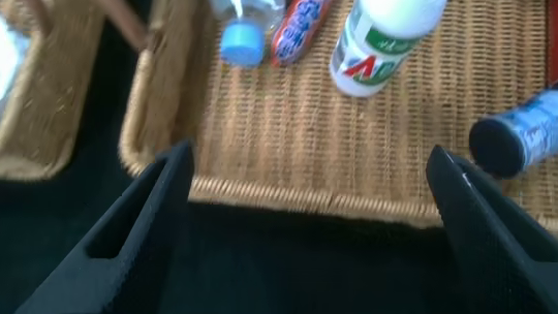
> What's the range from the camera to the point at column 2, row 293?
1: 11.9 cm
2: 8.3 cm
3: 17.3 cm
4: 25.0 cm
4
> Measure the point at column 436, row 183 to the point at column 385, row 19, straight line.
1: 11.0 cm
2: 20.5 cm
1
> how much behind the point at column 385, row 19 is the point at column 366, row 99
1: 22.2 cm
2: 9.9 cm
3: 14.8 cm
2
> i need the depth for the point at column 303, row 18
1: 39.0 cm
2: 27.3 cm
2
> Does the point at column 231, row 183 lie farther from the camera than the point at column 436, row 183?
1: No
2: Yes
2
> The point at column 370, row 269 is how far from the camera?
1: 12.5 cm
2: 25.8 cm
2
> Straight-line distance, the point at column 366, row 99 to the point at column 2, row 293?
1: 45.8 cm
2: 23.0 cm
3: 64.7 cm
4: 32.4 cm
4
